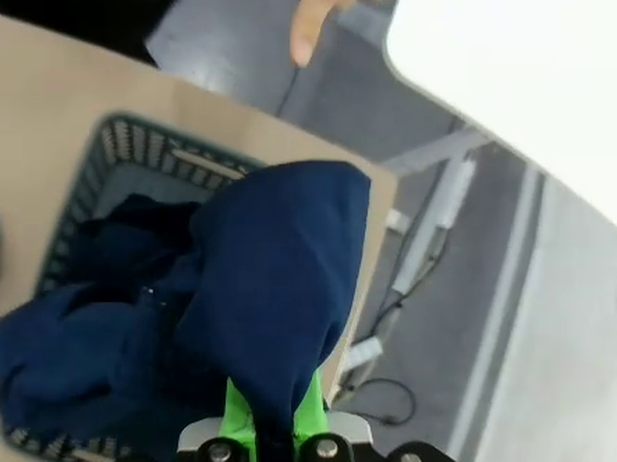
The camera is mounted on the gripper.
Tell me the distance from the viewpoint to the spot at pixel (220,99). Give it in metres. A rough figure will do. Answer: 0.56 m
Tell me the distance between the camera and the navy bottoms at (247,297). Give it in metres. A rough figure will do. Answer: 0.13 m
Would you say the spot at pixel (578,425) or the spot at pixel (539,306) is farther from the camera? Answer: the spot at pixel (539,306)
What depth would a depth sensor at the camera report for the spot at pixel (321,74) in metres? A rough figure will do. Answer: 1.61 m
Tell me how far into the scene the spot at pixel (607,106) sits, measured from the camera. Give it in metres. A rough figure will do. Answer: 0.81 m
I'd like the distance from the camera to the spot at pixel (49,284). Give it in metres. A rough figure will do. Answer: 0.39 m
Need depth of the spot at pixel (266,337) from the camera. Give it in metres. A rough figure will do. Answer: 0.13 m
